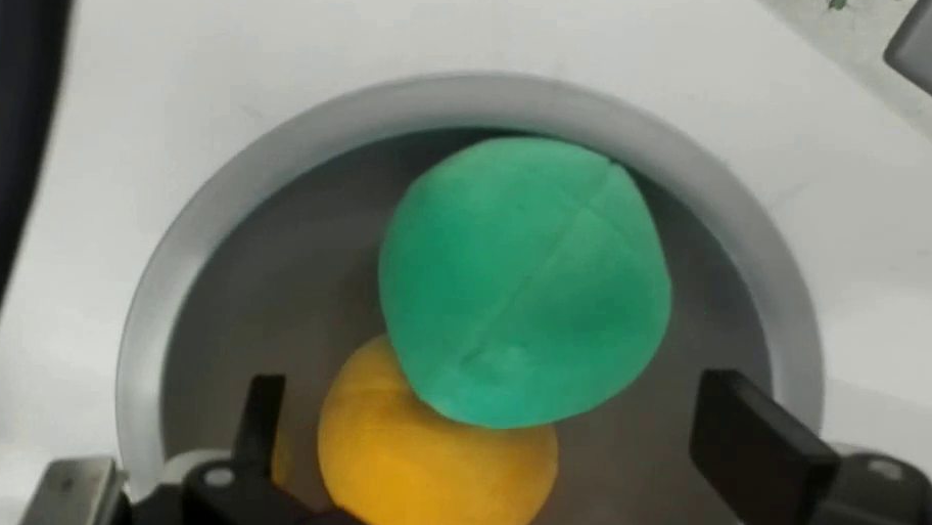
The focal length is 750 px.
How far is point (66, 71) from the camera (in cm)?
16.0
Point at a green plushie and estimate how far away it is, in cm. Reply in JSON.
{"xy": [521, 257], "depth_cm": 14.1}
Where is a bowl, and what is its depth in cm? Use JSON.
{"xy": [259, 288], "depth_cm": 17.6}
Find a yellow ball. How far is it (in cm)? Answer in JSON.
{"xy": [445, 482], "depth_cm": 16.9}
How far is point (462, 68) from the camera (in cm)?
15.7
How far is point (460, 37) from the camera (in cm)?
15.6
